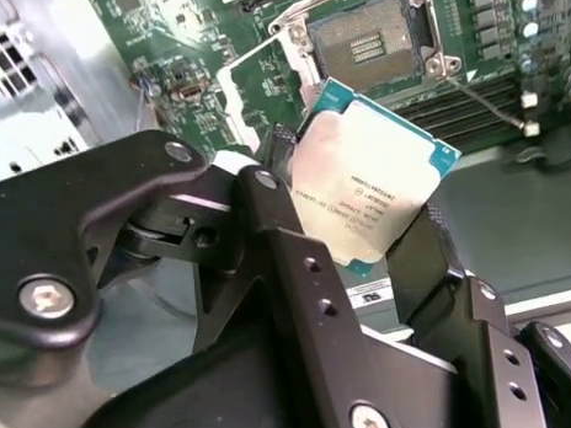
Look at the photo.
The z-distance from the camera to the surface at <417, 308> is 5.2 in.
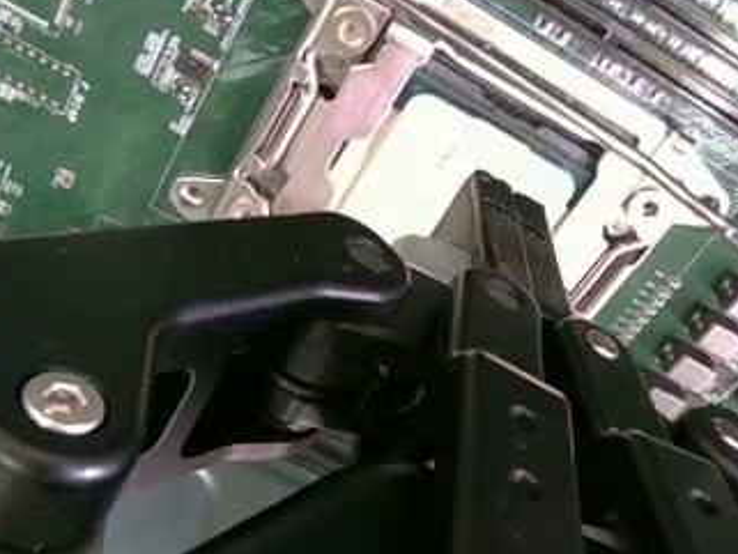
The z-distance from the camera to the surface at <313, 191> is 7.4 in.
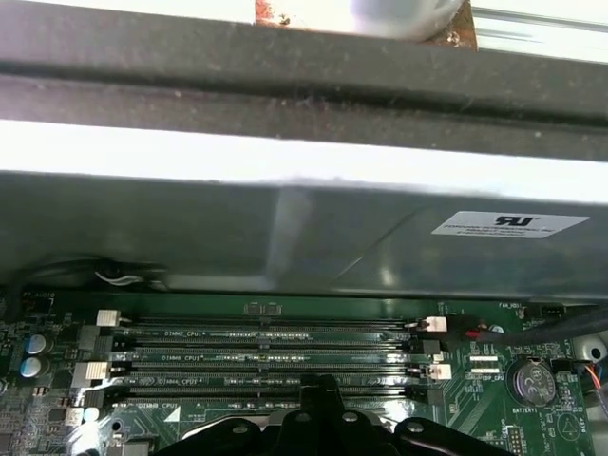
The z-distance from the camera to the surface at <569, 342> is 7.7 in.
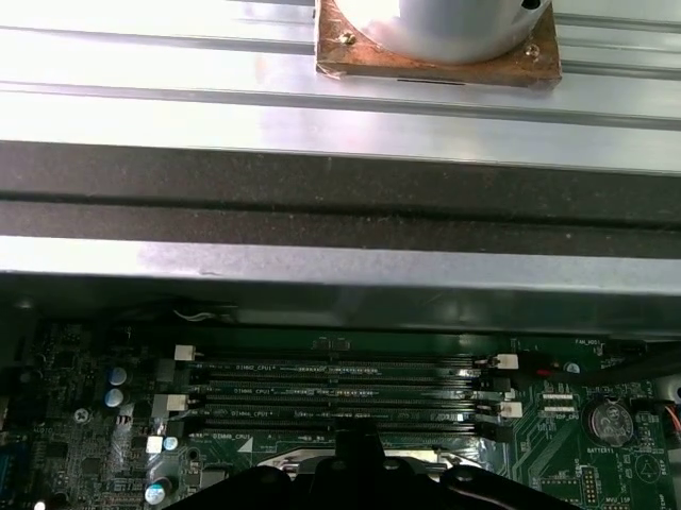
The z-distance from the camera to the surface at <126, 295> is 5.8 in.
